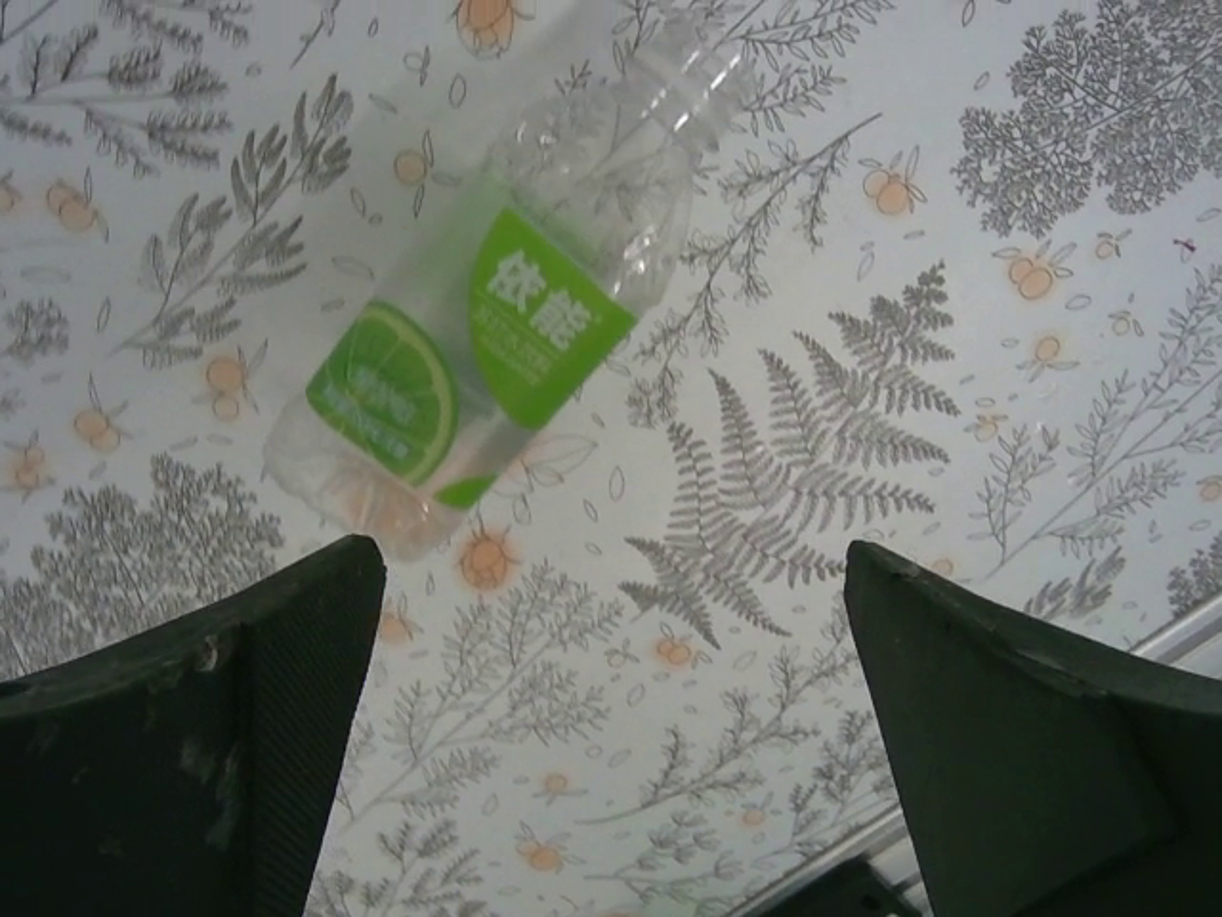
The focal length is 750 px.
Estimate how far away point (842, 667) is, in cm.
30.1
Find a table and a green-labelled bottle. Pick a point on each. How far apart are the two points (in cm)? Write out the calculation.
Table: at (1070, 287), depth ≈ 25.1 cm
Green-labelled bottle: at (480, 344), depth ≈ 18.6 cm
Offset across the image ≈ 19.1 cm
Depth offset = 25.1 - 18.6 = 6.5 cm
Distance = √(offset across the image² + depth offset²) = √(19.1² + 6.5²) = 20.2 cm
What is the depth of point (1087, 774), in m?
0.071
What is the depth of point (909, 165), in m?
0.233
